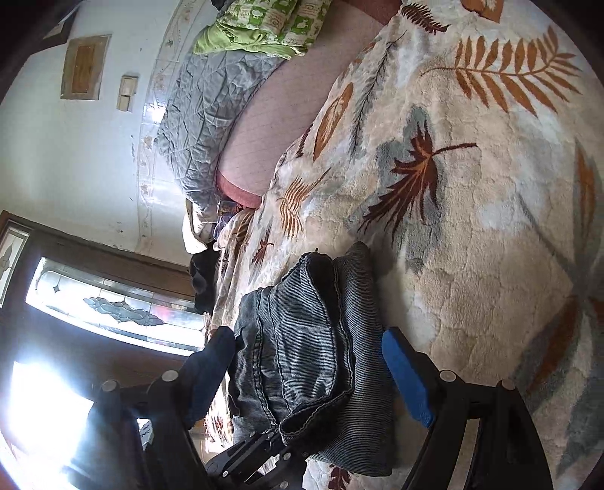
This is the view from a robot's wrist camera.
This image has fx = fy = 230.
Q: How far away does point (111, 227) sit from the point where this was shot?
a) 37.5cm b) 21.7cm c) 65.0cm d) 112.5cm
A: d
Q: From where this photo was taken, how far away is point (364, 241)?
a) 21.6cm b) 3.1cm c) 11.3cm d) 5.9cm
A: a
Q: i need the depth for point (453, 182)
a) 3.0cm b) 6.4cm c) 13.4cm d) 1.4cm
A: c
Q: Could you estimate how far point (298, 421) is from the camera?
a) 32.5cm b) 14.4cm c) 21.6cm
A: b
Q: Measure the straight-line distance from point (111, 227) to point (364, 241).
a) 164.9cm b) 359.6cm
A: a
